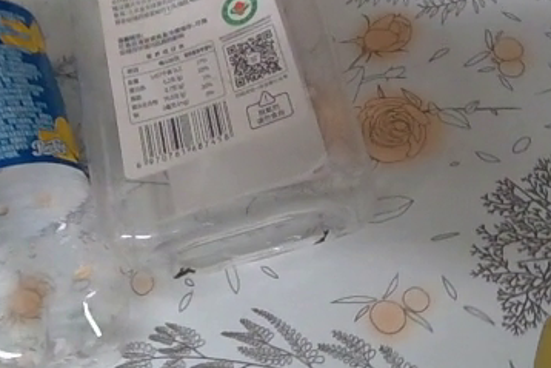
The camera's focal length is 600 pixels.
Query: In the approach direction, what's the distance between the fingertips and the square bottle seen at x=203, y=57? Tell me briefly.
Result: It's 116 millimeters.
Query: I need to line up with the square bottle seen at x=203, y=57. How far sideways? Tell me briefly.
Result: Probably 9 millimeters to the left.
